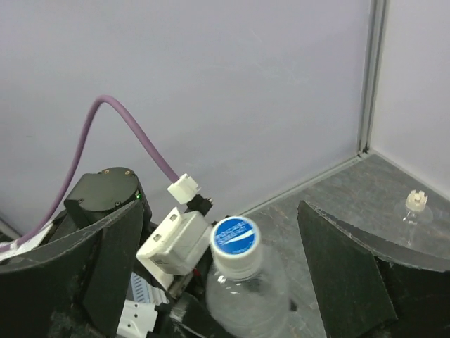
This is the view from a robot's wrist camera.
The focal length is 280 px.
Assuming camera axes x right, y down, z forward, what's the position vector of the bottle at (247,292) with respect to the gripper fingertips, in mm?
(18, 59, 28)
